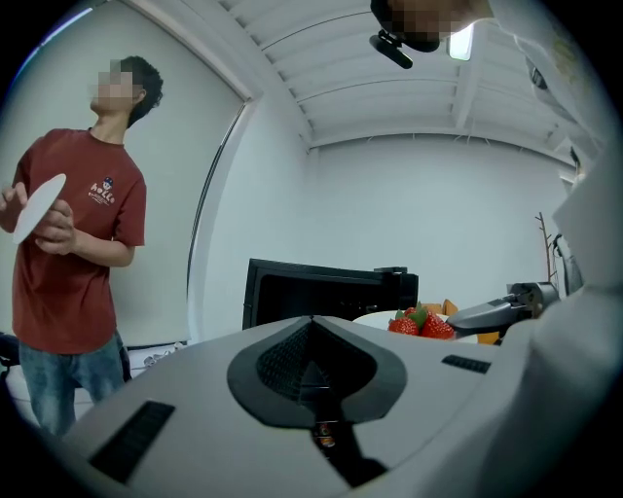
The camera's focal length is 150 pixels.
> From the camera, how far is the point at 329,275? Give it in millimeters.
It's 321 mm away.
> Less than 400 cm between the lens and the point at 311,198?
Yes.
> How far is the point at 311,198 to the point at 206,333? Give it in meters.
Straight line: 1.601 m.
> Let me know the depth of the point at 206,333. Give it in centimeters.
Roughly 65.9 cm from the viewpoint.
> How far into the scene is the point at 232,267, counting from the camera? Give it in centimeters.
84.5 cm.
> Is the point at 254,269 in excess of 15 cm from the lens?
Yes.
